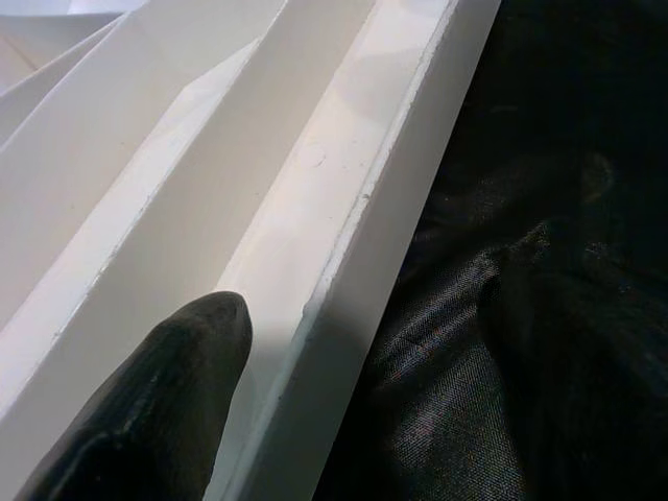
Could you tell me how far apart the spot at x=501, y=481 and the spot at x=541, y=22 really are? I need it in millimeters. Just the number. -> 167
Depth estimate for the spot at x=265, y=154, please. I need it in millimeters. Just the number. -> 167
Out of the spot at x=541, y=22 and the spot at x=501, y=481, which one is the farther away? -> spot at x=541, y=22
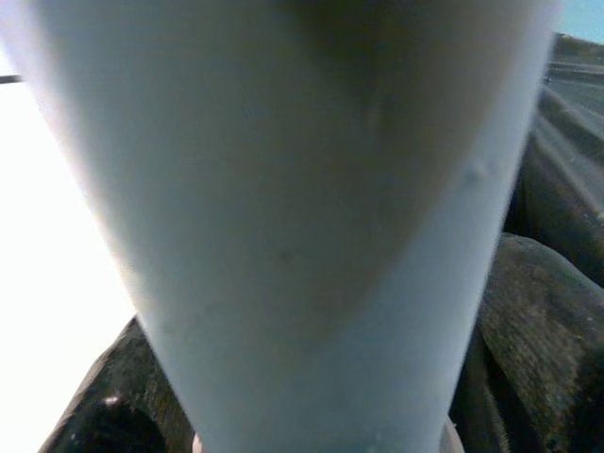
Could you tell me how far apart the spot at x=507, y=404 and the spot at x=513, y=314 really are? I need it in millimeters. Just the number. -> 14
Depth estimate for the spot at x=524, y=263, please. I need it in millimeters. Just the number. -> 66
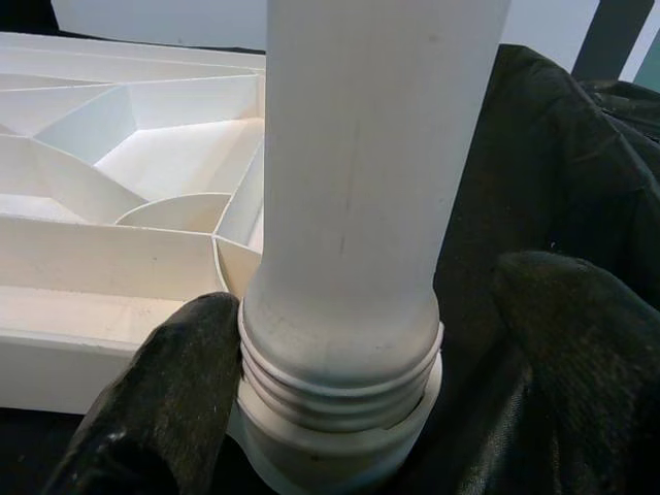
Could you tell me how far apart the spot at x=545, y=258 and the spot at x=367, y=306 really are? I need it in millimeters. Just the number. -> 41
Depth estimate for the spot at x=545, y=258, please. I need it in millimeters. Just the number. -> 86
